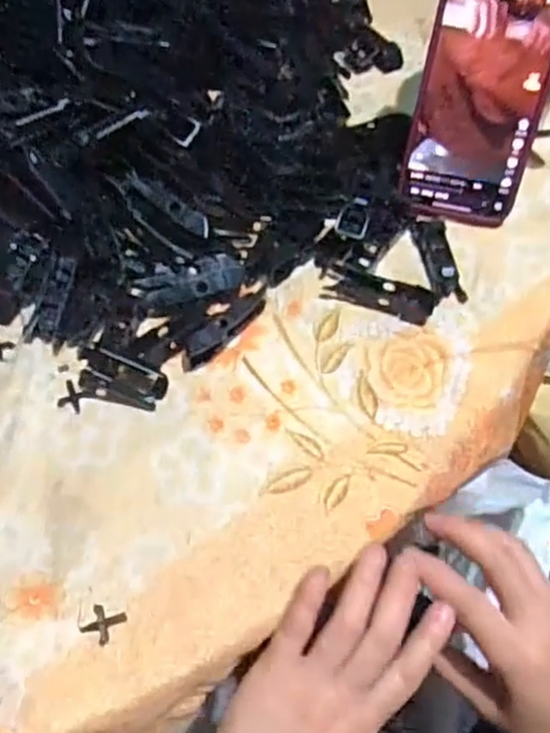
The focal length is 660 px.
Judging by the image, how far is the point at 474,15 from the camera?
15.97 inches

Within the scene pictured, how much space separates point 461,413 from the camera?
37.8cm

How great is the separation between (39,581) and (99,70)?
1.060ft

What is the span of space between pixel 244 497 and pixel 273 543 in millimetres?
29

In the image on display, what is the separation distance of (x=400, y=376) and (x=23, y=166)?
25.5 centimetres

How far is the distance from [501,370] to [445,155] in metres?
0.148

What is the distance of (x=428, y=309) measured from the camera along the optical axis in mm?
412

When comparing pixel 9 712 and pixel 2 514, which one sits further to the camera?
pixel 2 514

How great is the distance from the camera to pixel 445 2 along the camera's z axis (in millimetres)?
407

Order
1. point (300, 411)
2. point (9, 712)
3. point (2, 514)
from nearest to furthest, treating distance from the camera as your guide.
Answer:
point (9, 712), point (2, 514), point (300, 411)

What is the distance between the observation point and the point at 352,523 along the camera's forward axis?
0.343 m

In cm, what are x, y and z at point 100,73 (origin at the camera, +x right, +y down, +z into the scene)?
(-11.4, -19.0, 44.0)

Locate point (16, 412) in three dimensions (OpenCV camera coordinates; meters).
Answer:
(-0.145, 0.026, 0.367)

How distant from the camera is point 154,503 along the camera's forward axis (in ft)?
1.136

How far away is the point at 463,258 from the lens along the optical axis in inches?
17.12

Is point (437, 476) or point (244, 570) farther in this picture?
point (437, 476)

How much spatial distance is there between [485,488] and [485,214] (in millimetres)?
199

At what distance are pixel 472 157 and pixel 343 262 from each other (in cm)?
10.7

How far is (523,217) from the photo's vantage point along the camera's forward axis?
0.450 m

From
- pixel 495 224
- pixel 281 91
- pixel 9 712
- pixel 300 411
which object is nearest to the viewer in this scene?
pixel 9 712

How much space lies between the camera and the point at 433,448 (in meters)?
0.367

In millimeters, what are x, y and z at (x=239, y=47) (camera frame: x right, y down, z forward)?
(-26, -238, 510)
